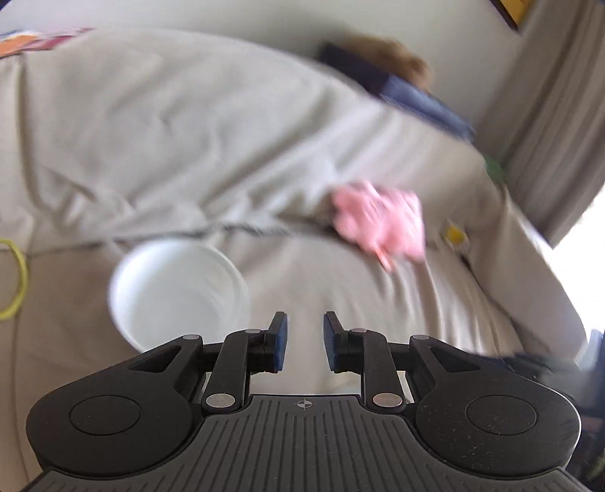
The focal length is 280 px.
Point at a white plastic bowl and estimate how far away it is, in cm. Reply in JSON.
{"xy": [177, 291], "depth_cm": 34.5}
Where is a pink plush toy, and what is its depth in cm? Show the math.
Pixel: (382, 223)
Edge pixels: (374, 186), (383, 266)
Size in pixels = √((383 - 374)² + (266 - 186)²) = 81 px
Physical size ≈ 16.8 cm
Depth = focal length · physical size / size in pixels = 280 · 16.8 / 81 = 58.1 cm
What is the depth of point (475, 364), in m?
0.07
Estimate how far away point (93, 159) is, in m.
0.31
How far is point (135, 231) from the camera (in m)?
0.38
